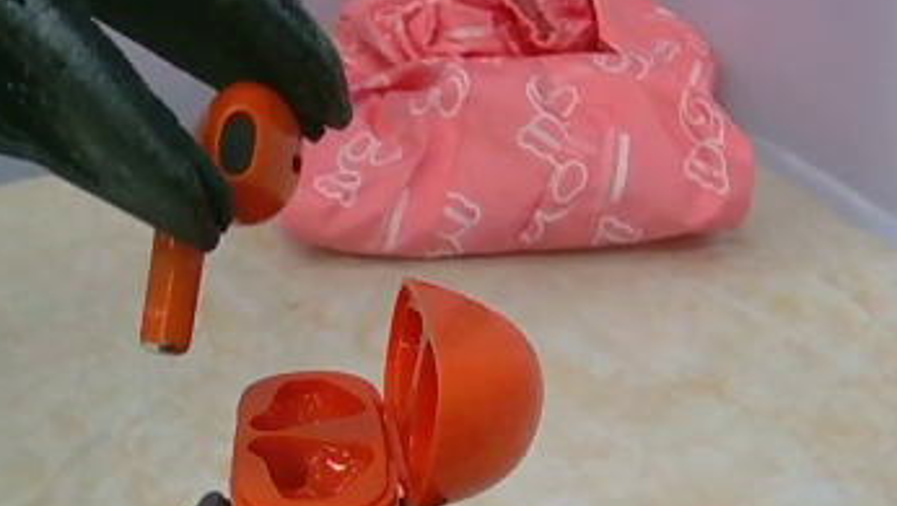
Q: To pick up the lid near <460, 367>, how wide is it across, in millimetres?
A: ~20 millimeters
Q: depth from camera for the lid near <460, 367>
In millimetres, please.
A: ~116 millimeters
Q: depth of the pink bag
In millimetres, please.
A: ~611 millimeters
